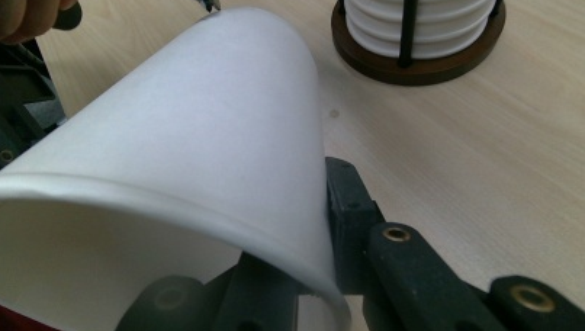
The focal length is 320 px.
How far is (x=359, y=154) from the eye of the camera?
0.18 meters

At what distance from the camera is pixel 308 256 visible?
0.210ft

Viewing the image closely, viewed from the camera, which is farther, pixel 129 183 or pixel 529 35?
pixel 529 35

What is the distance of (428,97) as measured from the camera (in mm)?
188

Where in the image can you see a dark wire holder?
[408, 34]

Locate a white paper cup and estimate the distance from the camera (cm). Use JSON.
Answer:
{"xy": [201, 157], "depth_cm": 6.0}

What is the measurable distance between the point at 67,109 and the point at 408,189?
0.26m

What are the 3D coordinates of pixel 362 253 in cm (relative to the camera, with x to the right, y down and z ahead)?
(1.7, 2.1, 7.6)

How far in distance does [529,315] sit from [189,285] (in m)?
0.06

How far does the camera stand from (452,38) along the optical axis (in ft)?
0.57

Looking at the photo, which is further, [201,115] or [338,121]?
[338,121]

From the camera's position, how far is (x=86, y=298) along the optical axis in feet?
0.32

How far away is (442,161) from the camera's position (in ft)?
0.55

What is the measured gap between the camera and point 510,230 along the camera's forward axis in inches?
5.80

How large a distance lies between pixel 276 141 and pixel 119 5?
316mm

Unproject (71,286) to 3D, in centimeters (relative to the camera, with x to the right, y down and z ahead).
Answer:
(-6.8, 3.7, 9.6)

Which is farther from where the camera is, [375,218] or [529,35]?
[529,35]

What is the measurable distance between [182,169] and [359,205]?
0.143ft

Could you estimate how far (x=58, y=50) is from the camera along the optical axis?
11.31 inches
